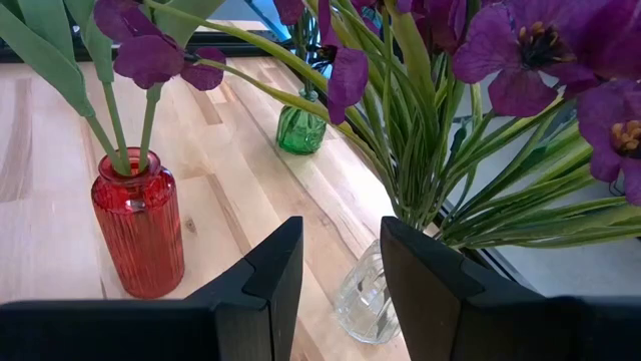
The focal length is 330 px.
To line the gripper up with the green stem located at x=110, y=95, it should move 133mm to the left and 34mm up.
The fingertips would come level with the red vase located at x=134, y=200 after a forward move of 98mm.
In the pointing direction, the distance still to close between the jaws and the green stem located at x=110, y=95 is 98mm.
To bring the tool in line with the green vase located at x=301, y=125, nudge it left.
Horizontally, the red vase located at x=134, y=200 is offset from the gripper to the left.
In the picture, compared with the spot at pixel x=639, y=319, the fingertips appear higher.
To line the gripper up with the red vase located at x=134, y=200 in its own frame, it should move 132mm to the left and 33mm down.
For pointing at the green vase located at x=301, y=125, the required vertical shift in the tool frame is down.
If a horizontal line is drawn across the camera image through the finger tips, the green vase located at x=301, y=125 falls above it.
